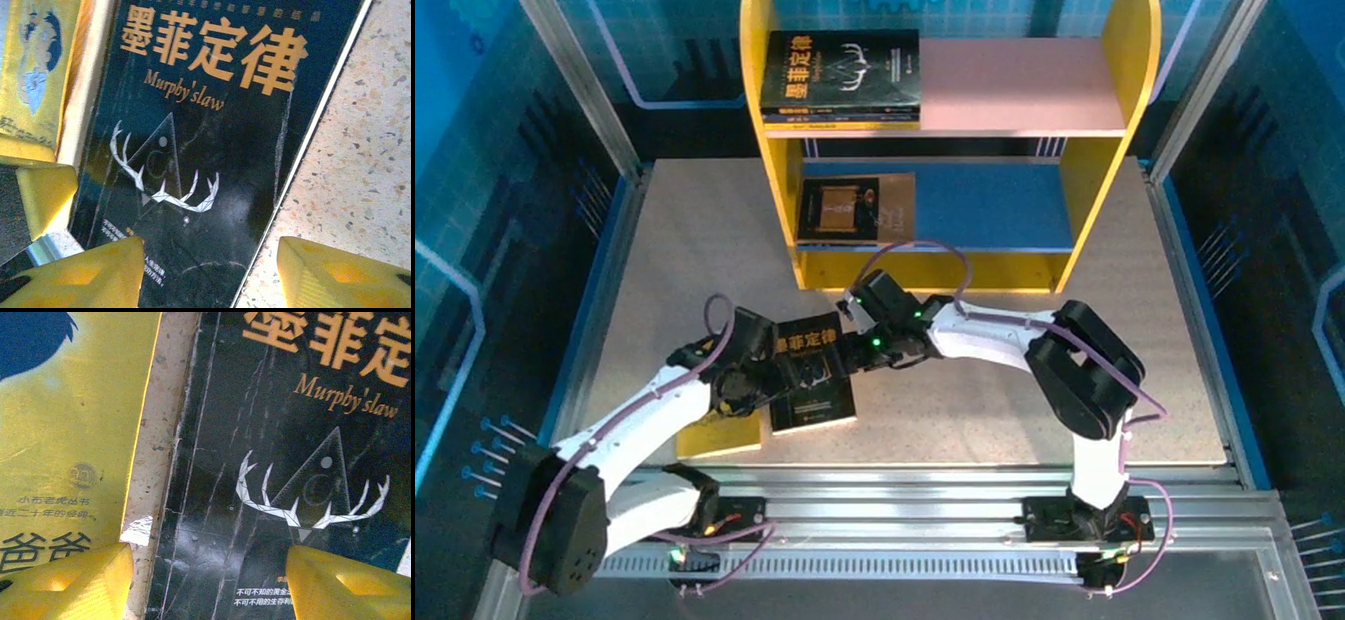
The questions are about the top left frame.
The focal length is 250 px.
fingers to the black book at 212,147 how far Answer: Estimated at 5.1 cm.
